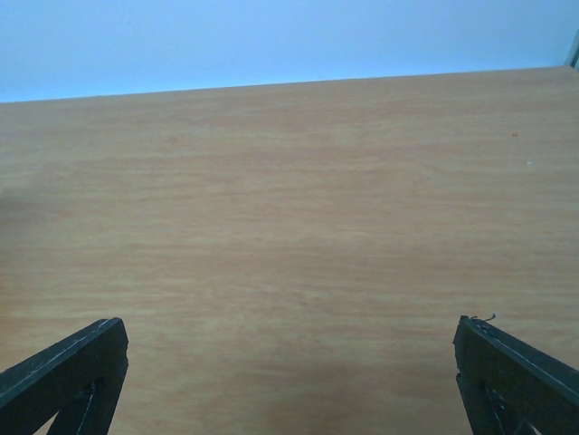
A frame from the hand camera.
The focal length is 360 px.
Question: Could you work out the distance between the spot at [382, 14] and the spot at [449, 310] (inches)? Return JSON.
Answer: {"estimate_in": 13.6}

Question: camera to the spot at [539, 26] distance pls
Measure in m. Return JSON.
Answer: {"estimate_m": 0.391}

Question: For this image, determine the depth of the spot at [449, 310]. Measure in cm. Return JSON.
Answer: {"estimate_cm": 18.0}

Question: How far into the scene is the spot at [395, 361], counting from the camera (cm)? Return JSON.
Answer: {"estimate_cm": 16.4}

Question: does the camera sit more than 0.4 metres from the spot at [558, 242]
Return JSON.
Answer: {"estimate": false}

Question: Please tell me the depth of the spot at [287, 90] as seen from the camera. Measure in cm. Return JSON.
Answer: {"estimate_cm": 41.1}

